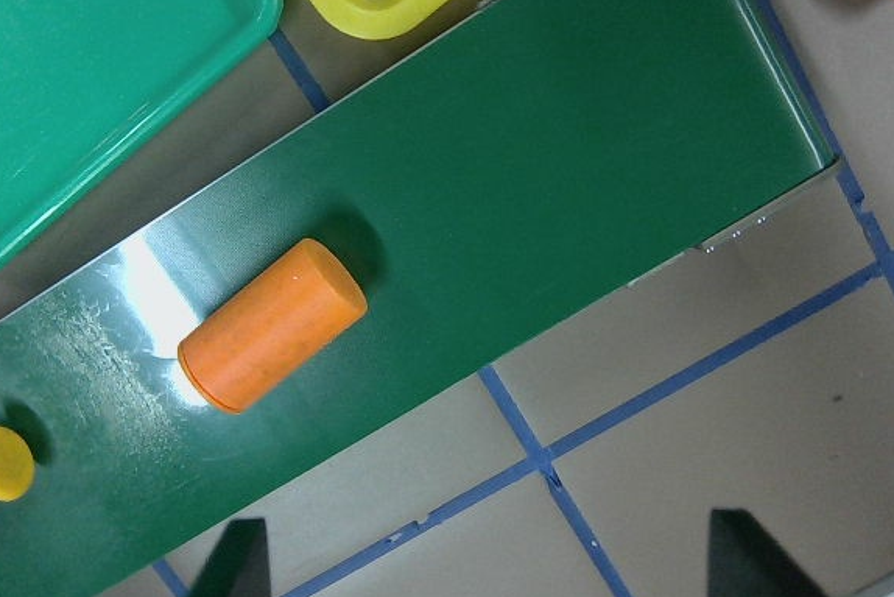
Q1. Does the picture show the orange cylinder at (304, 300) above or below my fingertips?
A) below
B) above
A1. B

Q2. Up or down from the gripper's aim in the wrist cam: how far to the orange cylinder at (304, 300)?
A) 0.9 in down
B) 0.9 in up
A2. B

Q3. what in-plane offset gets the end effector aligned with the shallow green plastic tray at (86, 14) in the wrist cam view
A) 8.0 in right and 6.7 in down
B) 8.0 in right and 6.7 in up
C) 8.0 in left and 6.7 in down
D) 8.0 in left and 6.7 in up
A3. D

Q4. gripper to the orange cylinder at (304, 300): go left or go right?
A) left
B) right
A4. A

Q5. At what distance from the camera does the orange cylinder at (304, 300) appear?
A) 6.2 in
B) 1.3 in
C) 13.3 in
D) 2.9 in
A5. C

